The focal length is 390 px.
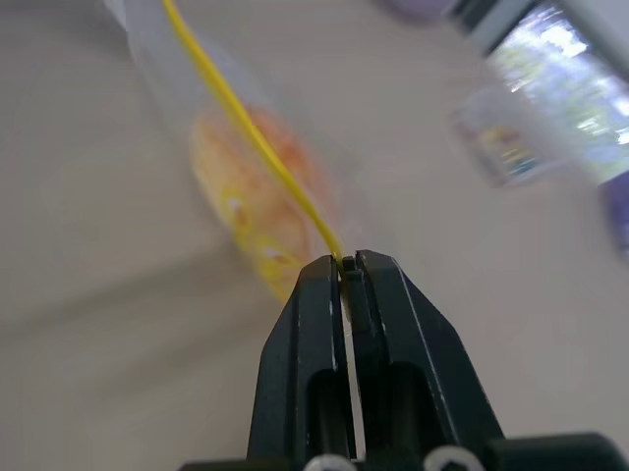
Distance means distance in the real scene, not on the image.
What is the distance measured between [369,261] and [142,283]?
0.14 m

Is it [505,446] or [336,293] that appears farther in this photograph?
[336,293]

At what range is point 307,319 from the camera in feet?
0.23

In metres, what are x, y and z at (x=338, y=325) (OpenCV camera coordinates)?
(0.006, 0.017, 0.071)

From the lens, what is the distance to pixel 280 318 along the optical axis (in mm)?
73

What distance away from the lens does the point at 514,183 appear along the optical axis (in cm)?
42.0

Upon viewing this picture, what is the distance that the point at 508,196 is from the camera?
1.320 feet

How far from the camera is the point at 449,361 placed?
6.3cm

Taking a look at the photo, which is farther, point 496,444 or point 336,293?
point 336,293

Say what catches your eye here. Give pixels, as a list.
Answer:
- orange snack [252,211]

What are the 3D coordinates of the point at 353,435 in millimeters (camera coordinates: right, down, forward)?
(8, 35, 66)

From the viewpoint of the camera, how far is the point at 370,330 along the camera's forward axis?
0.07 metres

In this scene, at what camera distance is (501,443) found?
0.05m

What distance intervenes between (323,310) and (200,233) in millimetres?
159

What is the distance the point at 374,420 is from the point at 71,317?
0.503 ft

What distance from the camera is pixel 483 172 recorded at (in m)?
0.41

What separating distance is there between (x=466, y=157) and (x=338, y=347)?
39.2 centimetres
